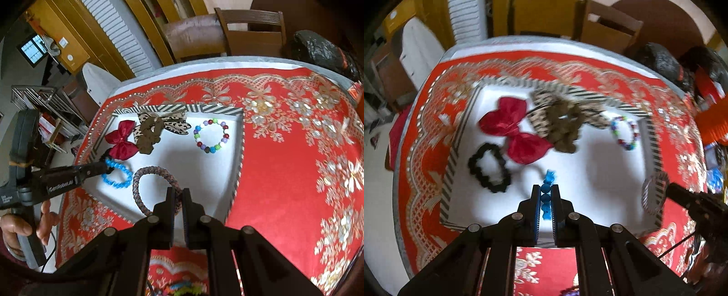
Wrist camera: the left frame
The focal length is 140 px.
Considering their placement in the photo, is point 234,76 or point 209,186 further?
point 234,76

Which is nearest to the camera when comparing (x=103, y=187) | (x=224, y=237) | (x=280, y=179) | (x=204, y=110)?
(x=224, y=237)

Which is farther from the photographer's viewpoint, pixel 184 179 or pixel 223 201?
pixel 184 179

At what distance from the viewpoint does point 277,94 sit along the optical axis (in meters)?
0.233

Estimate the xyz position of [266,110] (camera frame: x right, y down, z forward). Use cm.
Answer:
(18.3, -9.2, 22.9)

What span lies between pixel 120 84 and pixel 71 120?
1988 millimetres

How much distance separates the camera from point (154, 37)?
0.673 m

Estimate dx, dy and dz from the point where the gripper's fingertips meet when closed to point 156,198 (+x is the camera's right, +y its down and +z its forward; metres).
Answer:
(-0.035, 0.037, 0.099)

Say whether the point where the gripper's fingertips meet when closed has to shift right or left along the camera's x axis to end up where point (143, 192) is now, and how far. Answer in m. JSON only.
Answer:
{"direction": "left", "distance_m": 0.060}

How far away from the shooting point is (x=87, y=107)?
89.1 cm

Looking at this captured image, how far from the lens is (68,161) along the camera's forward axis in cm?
188.3

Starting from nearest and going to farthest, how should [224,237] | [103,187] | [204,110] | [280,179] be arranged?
[224,237]
[280,179]
[204,110]
[103,187]

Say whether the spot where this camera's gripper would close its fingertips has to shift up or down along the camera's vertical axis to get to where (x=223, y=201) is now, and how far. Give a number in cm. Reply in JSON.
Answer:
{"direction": "down", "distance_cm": 2.9}

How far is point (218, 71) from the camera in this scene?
0.334 meters

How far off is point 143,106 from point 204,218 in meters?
0.286

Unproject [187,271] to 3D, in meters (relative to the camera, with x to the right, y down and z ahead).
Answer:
(0.017, 0.174, 0.156)

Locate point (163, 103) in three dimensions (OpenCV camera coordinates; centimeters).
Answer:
(-3.3, -13.5, 34.3)

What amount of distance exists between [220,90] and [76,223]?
505mm

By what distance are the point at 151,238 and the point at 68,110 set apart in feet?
8.253

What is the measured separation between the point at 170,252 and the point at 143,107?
298mm

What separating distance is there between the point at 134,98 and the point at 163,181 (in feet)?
1.027

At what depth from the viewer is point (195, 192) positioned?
211 mm

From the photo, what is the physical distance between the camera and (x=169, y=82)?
38.6 cm

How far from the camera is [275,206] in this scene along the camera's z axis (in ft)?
0.510

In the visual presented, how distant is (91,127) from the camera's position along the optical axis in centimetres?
44.8

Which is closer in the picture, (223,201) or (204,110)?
(223,201)

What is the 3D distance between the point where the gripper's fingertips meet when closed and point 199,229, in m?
0.058
